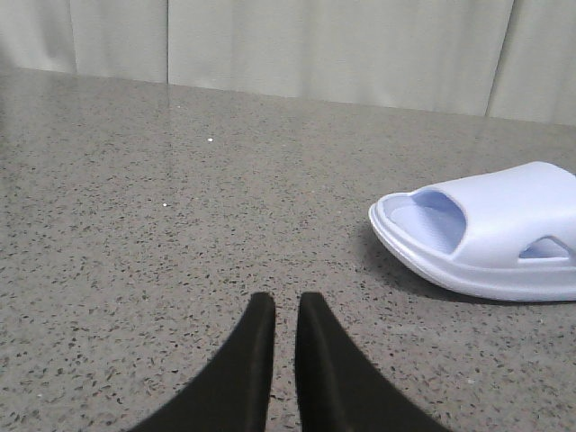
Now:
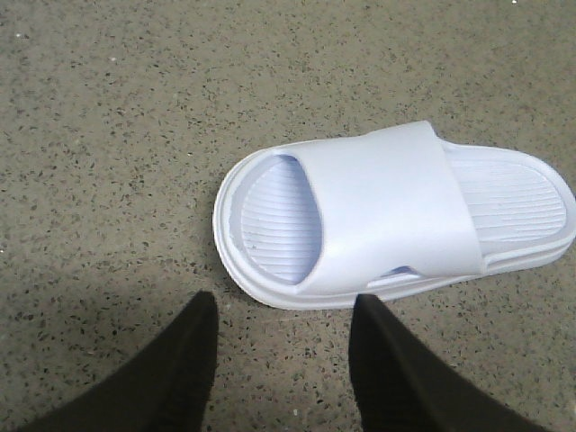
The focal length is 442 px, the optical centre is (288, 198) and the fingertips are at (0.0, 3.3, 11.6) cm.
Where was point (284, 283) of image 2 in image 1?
[440, 251]
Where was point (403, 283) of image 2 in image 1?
[554, 266]
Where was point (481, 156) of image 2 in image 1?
out of view
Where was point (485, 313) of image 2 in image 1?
out of view
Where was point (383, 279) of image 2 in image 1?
[532, 257]
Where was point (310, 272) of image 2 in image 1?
[459, 243]
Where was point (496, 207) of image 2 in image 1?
out of view
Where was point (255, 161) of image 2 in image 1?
[397, 194]
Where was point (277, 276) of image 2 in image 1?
[432, 249]
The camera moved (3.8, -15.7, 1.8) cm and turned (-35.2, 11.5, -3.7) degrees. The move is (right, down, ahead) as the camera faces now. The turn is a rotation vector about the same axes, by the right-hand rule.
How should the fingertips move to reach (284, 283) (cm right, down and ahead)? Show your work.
In image 1: (440, 251)
Lens distortion: small
With the camera's turn undone = (440, 251) rotated by (35.2, -11.5, 3.7) degrees = (361, -29)
Disparity in y = -29 - 283 = -312 px
Pixels from centre = -29 - 198 = -227 px
Depth = (focal length * move down - pixels from centre * move ahead) / disparity = (442 * (-15.7) - (-227) * 1.8) / (-312) = (-6939.4 - (-408.6)) / (-312) = -6530.8 / (-312) = 20.9 cm
Right of the camera = (x - centre x) * depth / focal length = (284 - 288) * 20.9 / 442 = -0.2 cm
Down from the camera = (y - centre y) * depth / focal length = (283 - 198) * 20.9 / 442 = 4.0 cm
Offset = (right, down, depth) - fingertips = (-0.2, 4.0, 20.9) - (0.0, 3.3, 11.6) = (-0.2, 0.7, 9.3) cm
If I closed now, would that point be between the fingertips? no
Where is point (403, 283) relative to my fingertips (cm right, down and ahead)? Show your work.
In image 1: (554, 266)
Lens distortion: small
With the camera's turn undone = (554, 266) rotated by (35.2, -11.5, 3.7) degrees = (464, 0)
Disparity in y = 0 - 283 = -283 px
Pixels from centre = 0 - 198 = -198 px
Depth = (focal length * move down - pixels from centre * move ahead) / disparity = (442 * (-15.7) - (-198) * 1.8) / (-283) = (-6939.4 - (-356.4)) / (-283) = -6583 / (-283) = 23.3 cm
Right of the camera = (x - centre x) * depth / focal length = (403 - 288) * 23.3 / 442 = 6.1 cm
Down from the camera = (y - centre y) * depth / focal length = (283 - 198) * 23.3 / 442 = 4.5 cm
Offset = (right, down, depth) - fingertips = (6.1, 4.5, 23.3) - (0.0, 3.3, 11.6) = (6.1, 1.2, 11.7) cm
If I closed now, would that point be between the fingertips? no
